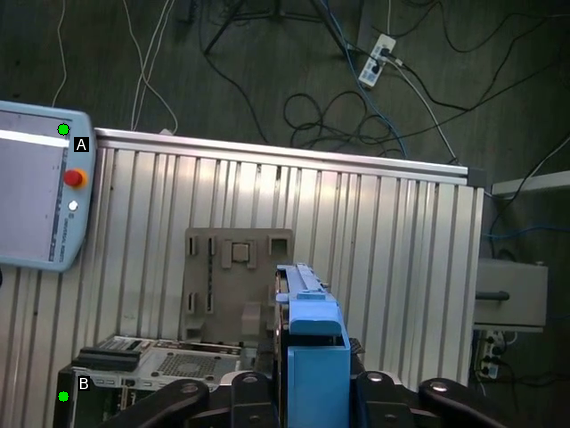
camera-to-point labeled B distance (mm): 500
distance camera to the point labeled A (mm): 642
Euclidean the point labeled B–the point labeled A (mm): 451
